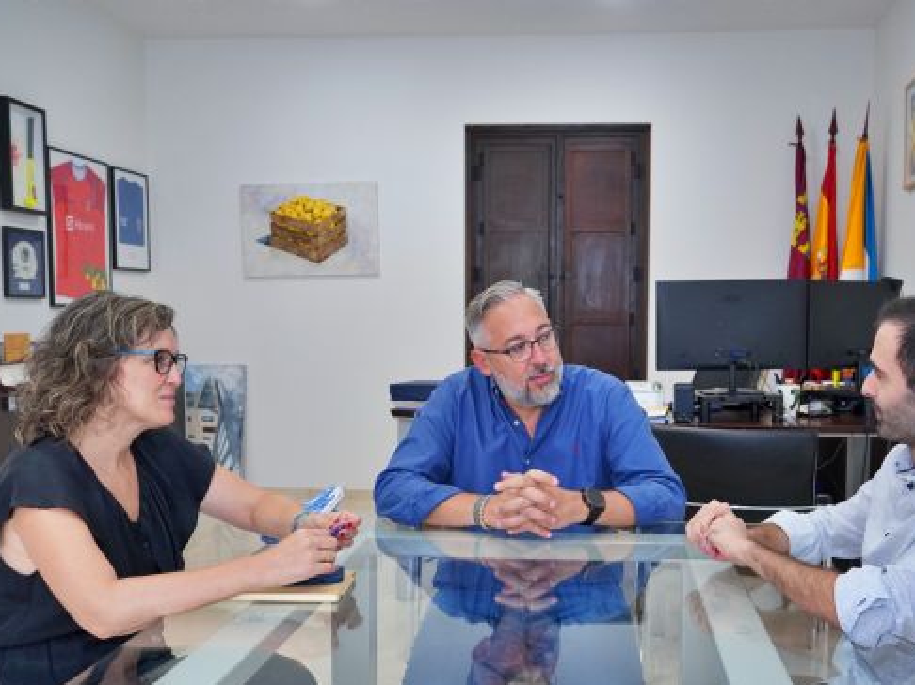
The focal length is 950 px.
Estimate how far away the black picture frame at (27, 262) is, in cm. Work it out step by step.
Opposite edges: (24, 228), (24, 299)
Actual span ≈ 37.7 cm
Apparent span = 299 - 228 = 71 px
Distance = focal length · actual span / apparent span = 950 · 37.7 / 71 = 504.4 cm
